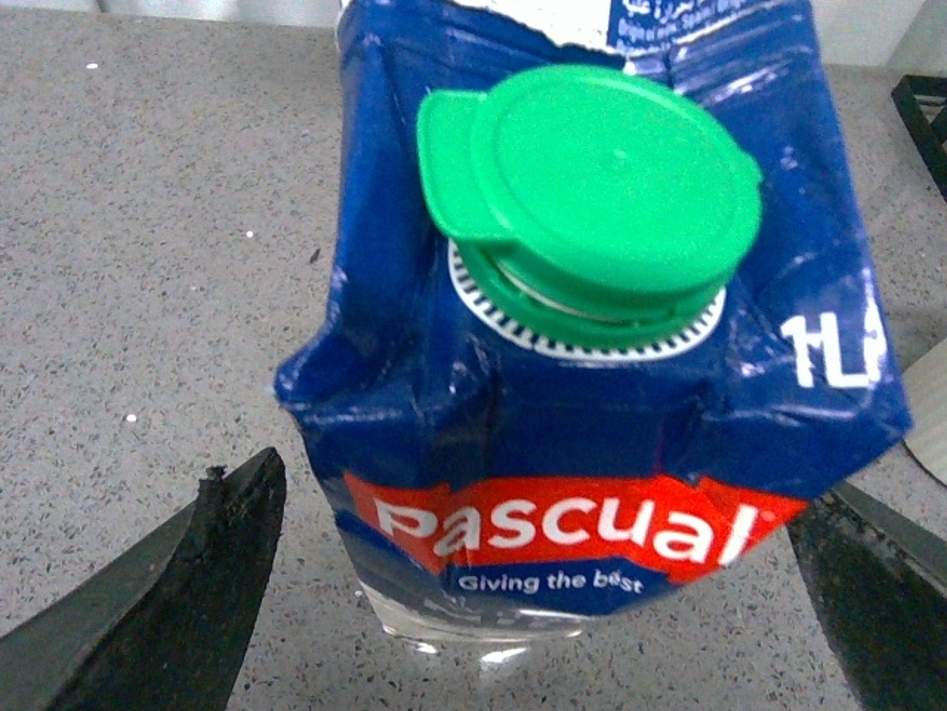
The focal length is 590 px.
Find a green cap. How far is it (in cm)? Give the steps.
Location: (597, 200)
Endpoints: (428, 206), (761, 206)
Size in the image = 761 − 428 = 333 px
Real size ≈ 3.2 cm
Distance from the camera = focal length × real size / size in the image = 590 × 3.2 / 333 = 5.7 cm
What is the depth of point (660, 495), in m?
0.07
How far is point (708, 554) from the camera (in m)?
0.07
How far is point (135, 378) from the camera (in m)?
0.26
